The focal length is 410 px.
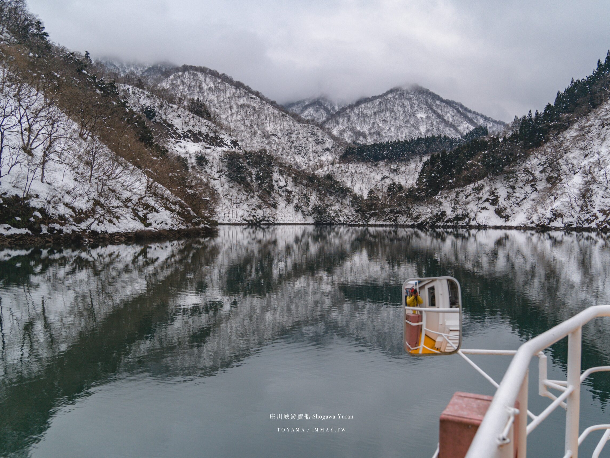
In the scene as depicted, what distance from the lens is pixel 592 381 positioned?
10.3 meters

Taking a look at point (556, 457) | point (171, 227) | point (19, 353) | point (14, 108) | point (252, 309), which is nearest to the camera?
point (556, 457)

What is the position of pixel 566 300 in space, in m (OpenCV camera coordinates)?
(12.16, 3.33, 18.66)

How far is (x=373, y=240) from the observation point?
58285 mm

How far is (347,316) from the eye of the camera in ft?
54.6

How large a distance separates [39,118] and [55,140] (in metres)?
3.65

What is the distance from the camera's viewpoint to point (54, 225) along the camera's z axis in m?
43.5

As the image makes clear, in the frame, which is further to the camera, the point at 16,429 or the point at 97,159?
the point at 97,159

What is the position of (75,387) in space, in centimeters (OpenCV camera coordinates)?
(-536, 371, 958)

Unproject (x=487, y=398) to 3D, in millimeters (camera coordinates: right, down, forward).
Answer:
(1170, 1085, 2585)

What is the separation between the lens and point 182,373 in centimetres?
1061

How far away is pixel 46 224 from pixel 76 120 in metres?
19.9

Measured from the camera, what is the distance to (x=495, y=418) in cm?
145

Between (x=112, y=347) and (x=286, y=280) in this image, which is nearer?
(x=112, y=347)

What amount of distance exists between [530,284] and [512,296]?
401cm

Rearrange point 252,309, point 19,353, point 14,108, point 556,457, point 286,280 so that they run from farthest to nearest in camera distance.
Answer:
point 14,108
point 286,280
point 252,309
point 19,353
point 556,457

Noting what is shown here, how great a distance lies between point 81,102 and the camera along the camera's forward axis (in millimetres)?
57902

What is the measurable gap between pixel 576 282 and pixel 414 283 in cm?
2416

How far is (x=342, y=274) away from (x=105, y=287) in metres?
14.3

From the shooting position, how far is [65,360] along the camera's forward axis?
11082mm

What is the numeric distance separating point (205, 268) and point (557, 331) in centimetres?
2754

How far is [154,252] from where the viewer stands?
3688 centimetres

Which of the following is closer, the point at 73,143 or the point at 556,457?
the point at 556,457
